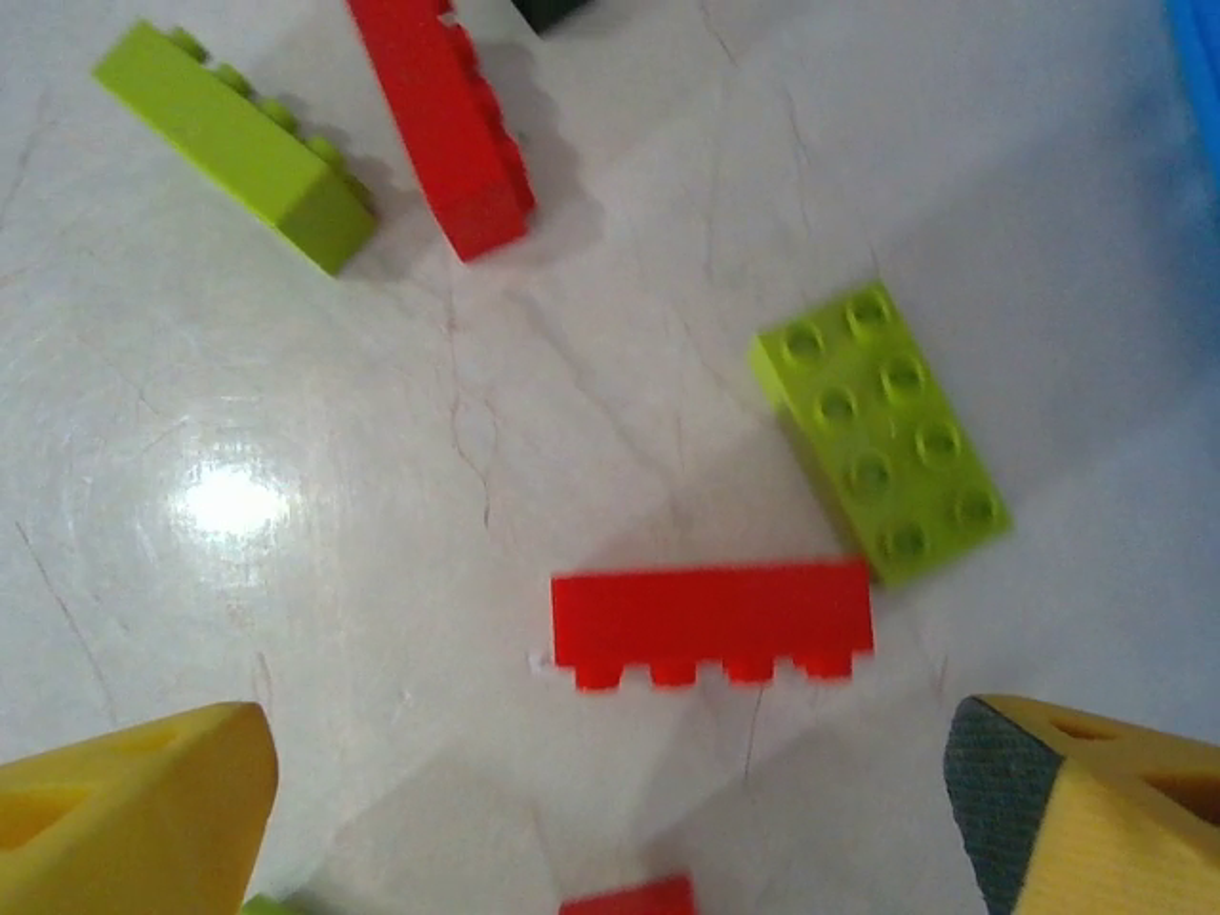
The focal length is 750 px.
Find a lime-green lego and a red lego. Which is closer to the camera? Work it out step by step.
Lime-green lego: pixel (235, 134), depth ≈ 17.2 cm
Red lego: pixel (744, 618), depth ≈ 14.9 cm
Comparison: 14.9 < 17.2
Answer: red lego
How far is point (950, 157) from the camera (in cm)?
19.1
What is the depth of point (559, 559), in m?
0.184
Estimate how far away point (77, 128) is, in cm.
21.1
